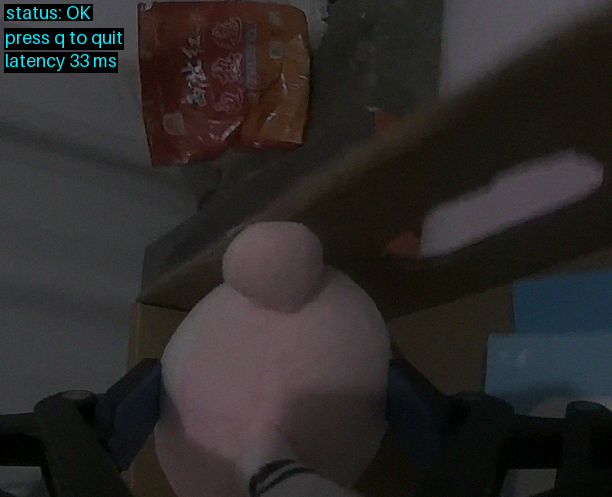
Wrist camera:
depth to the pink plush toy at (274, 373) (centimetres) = 12.0
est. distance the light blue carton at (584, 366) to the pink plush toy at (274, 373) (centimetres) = 11.8
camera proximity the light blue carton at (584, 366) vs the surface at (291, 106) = light blue carton at (584, 366)
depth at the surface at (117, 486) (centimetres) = 6.4
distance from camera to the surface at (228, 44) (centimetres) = 125.0
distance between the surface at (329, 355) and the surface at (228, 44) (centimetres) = 126.6
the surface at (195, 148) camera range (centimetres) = 122.8
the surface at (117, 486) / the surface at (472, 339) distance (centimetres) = 19.2
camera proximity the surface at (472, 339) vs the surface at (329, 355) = surface at (329, 355)
